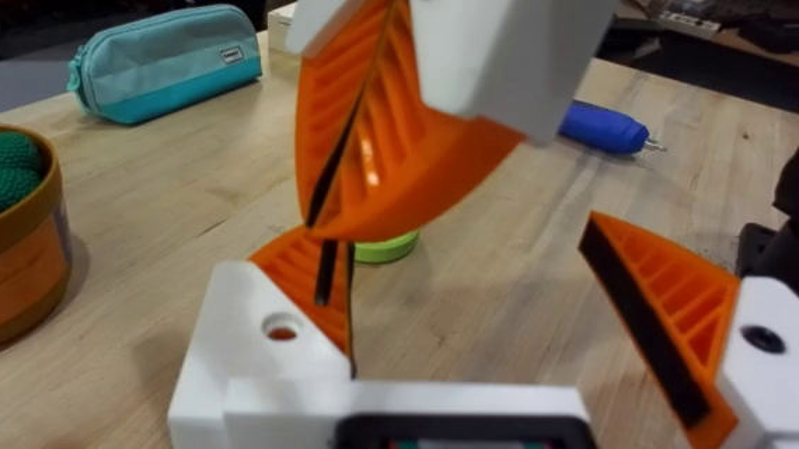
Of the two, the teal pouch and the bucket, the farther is the teal pouch.
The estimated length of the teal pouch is 0.23 m.
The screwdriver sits 0.58 m from the camera.
